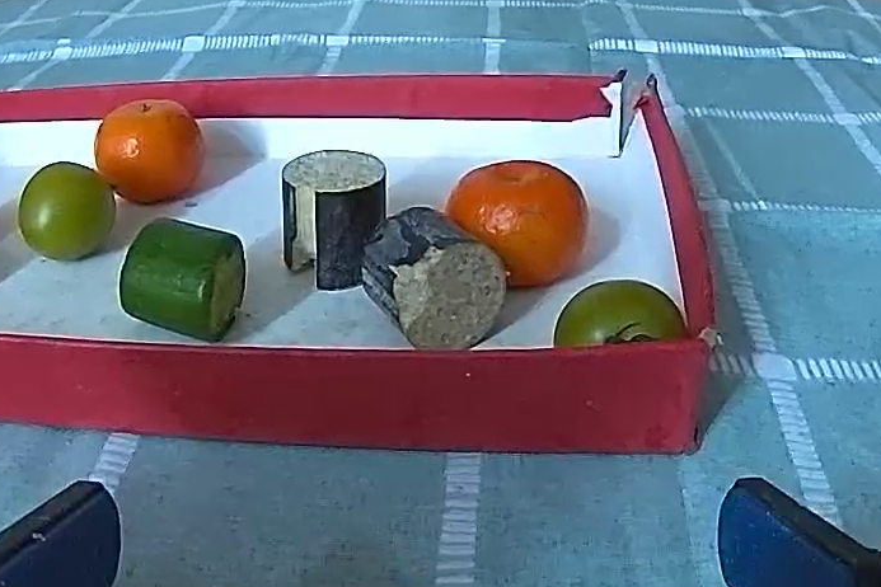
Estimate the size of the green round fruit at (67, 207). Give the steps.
Physical span ≈ 3.4 cm
Edge pixels: (67, 163), (67, 261)
Span in the image = 261 - 163 = 98 px
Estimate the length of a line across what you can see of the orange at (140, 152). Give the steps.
Physical span ≈ 4.3 cm
Edge pixels: (94, 152), (204, 152)
Span in the image = 204 - 94 = 110 px
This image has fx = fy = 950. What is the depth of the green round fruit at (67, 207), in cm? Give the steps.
Distance = focal length × physical span / span in the image = 950 × 3.4 / 98 = 33.0 cm
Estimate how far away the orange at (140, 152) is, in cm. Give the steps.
Distance = focal length × physical span / span in the image = 950 × 4.3 / 110 = 37.1 cm
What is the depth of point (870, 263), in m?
0.31
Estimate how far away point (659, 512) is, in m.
0.21
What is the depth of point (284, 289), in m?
0.31
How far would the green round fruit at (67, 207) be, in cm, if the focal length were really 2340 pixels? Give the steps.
Distance = focal length × physical span / span in the image = 2340 × 3.4 / 98 = 81.2 cm
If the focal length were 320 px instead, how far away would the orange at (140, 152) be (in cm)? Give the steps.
Distance = focal length × physical span / span in the image = 320 × 4.3 / 110 = 12.5 cm
